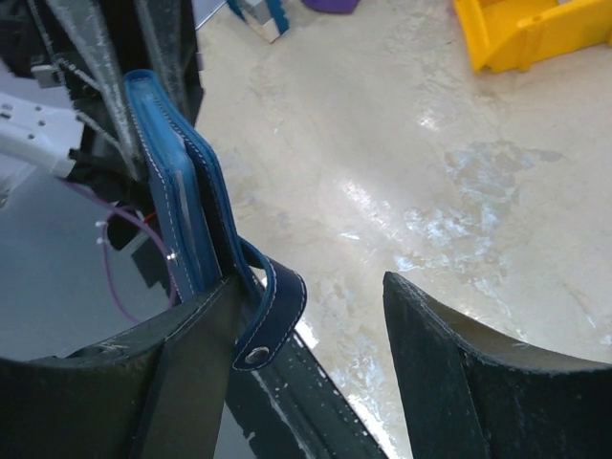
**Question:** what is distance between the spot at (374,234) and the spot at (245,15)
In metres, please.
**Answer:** The segment joining the spot at (374,234) and the spot at (245,15) has a length of 0.408 m.

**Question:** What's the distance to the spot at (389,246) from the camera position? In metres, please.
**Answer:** The spot at (389,246) appears at a camera distance of 0.421 m.

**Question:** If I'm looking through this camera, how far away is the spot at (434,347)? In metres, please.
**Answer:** The distance between the lens and the spot at (434,347) is 0.087 m.

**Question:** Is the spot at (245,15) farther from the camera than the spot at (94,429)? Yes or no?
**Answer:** yes

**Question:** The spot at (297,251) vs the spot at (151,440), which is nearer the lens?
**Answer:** In this photo, of the spot at (297,251) and the spot at (151,440), the one closer to the camera is the spot at (151,440).

